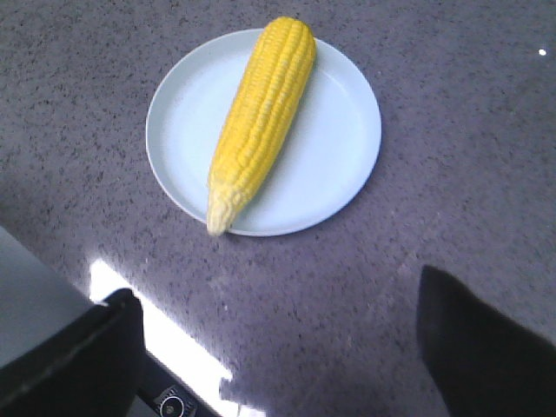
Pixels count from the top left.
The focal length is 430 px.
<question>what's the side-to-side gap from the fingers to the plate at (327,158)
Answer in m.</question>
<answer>0.037 metres right.</answer>
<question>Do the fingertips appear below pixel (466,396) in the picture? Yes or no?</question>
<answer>No.</answer>
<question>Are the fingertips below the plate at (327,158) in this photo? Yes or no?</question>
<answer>Yes.</answer>
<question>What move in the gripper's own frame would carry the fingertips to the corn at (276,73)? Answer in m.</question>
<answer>It's 0.004 metres left, 0.046 metres up and 0.231 metres forward.</answer>
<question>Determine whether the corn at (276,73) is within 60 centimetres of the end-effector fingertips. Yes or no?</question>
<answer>Yes</answer>
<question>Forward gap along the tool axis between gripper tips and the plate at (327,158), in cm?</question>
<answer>Roughly 23.9 centimetres ahead of the tips.</answer>
